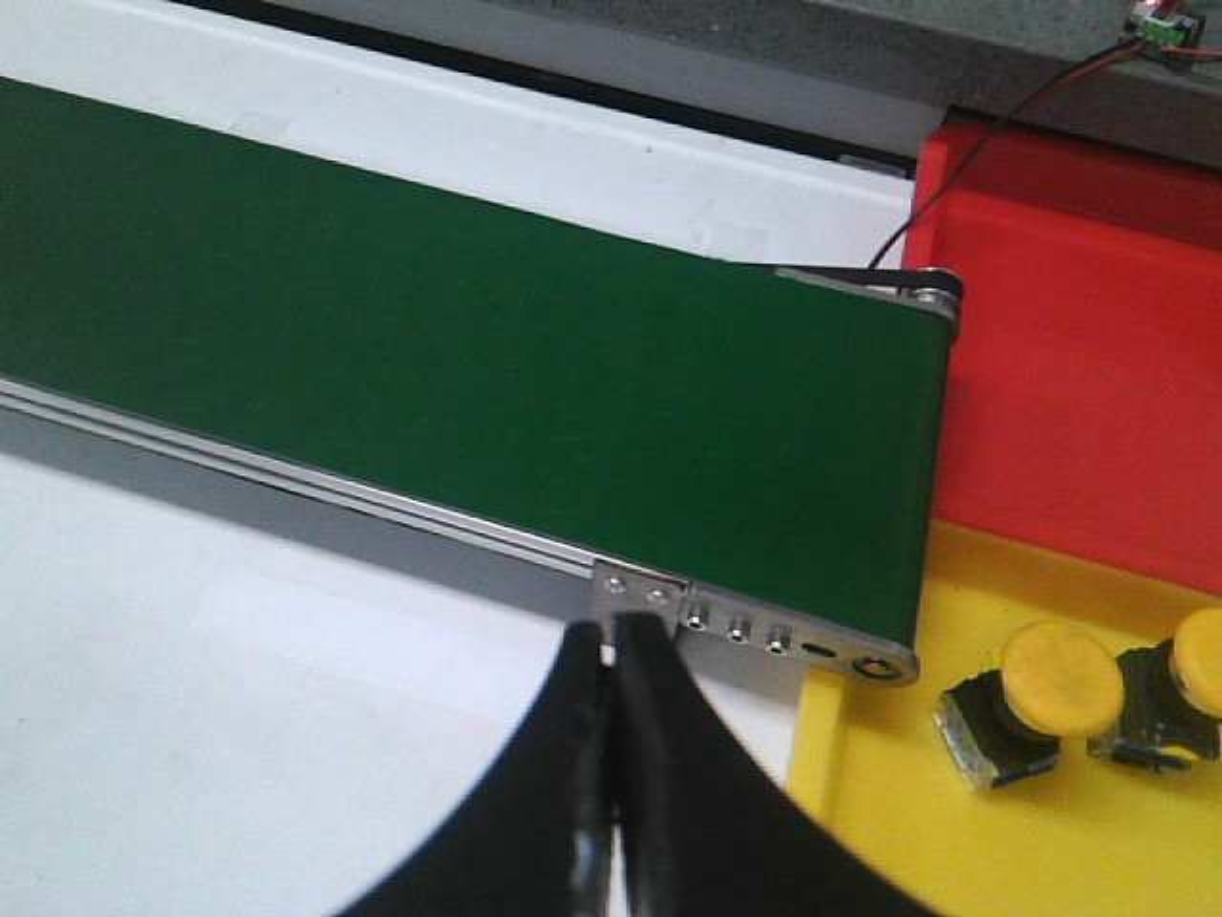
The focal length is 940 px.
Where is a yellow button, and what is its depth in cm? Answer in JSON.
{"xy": [1062, 682], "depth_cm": 30.3}
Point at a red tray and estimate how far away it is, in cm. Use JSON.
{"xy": [1083, 400], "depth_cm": 45.6}
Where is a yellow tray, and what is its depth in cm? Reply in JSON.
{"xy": [1096, 835], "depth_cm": 34.8}
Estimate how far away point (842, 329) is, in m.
0.38
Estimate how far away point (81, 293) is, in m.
0.38
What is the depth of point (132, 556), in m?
0.39
